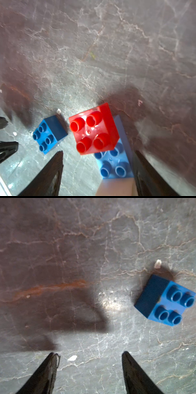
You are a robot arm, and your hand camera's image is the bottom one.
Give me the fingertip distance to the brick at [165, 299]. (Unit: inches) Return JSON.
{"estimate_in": 3.0}
